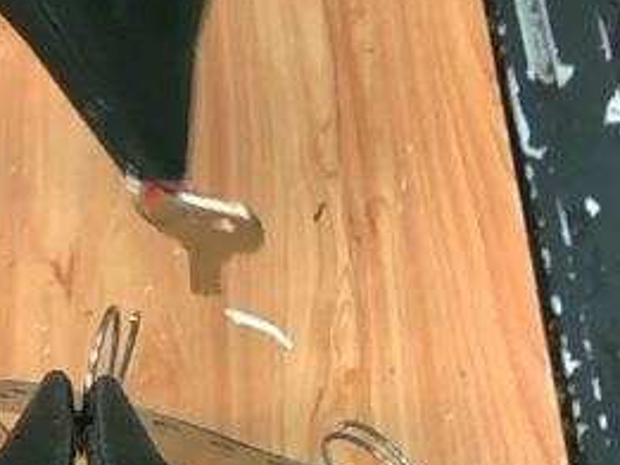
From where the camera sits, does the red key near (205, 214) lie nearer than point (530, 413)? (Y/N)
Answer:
Y
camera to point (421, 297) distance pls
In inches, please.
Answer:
17.0 inches
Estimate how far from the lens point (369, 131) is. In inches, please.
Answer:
18.4 inches
